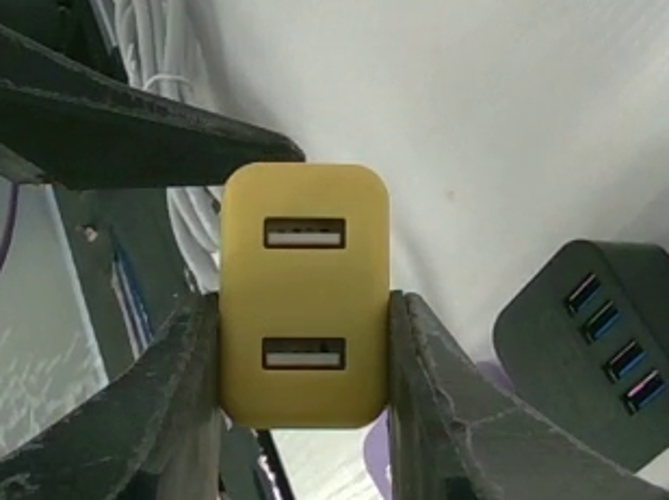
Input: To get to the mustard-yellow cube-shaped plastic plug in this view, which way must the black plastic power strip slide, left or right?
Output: left
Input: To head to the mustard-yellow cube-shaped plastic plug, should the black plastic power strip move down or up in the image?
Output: up
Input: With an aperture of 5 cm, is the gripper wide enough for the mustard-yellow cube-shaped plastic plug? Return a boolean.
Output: true
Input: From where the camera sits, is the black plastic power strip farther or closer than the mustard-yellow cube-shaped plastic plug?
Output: farther
